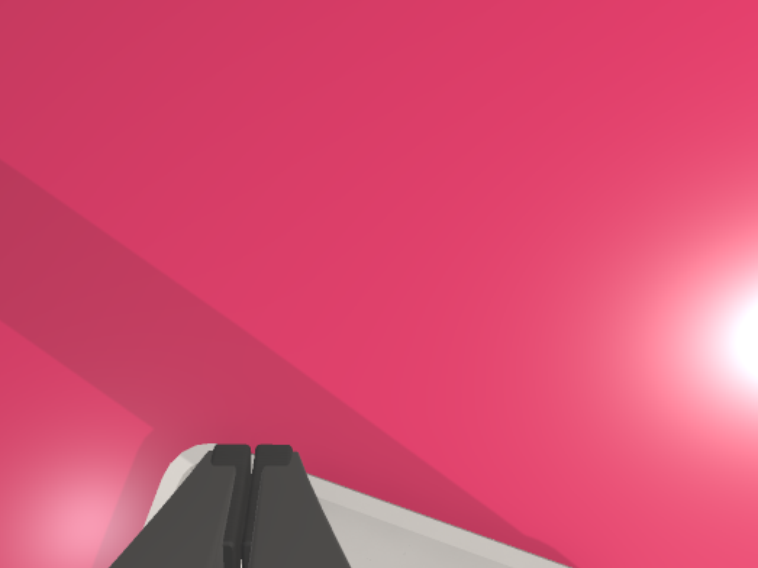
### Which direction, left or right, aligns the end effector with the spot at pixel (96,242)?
Left

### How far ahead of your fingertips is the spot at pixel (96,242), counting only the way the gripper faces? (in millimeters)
169 millimeters

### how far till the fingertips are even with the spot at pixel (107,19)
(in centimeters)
23.5 centimeters

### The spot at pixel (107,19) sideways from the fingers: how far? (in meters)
0.091 meters to the left

